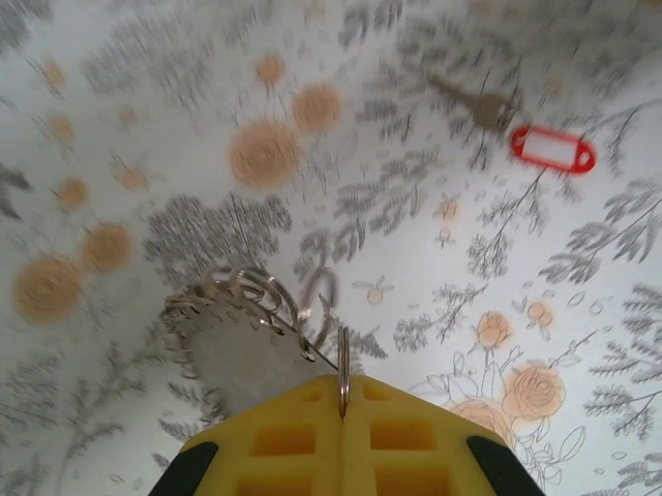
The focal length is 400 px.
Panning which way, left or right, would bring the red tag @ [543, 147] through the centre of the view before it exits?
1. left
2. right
2.

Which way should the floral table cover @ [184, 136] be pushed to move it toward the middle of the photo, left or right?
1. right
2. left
1.

